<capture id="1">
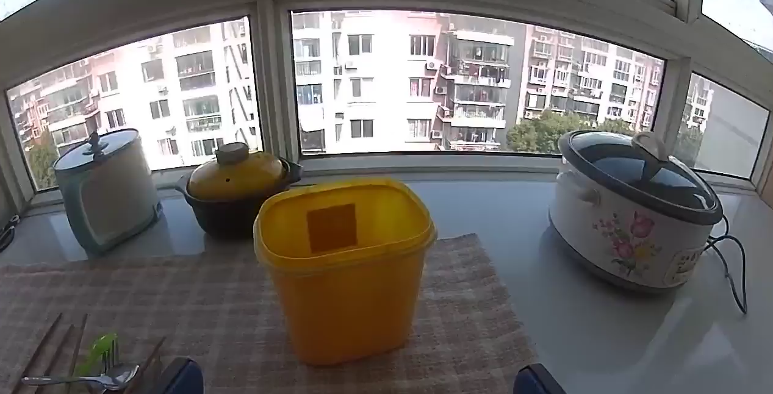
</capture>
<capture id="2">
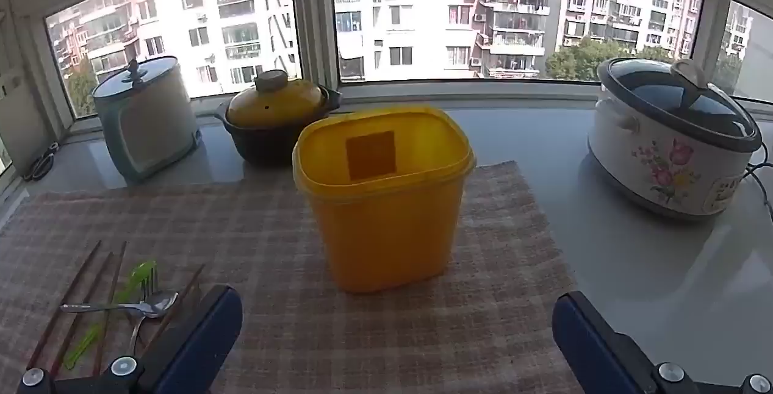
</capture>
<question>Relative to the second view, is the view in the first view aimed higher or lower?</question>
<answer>higher</answer>
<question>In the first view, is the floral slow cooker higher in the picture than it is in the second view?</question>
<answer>no</answer>
